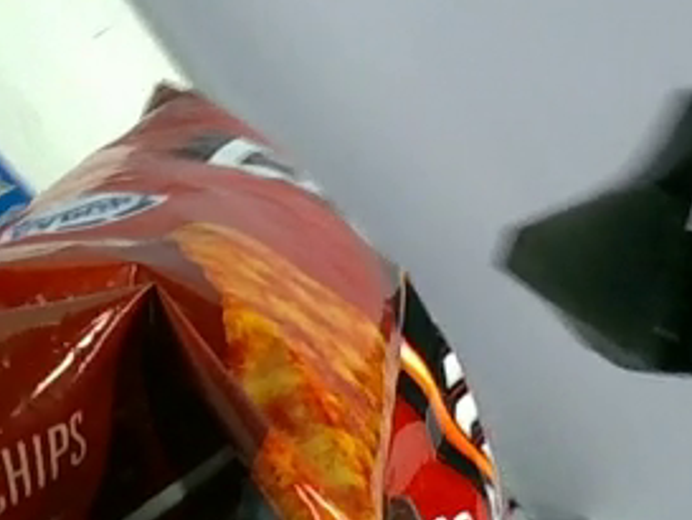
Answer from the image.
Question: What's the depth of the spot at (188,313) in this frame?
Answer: ~11 centimetres

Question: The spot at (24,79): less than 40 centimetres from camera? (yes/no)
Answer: no

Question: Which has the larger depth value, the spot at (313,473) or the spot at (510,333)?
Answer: the spot at (510,333)

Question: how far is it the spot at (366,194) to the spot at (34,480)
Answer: ~69 centimetres

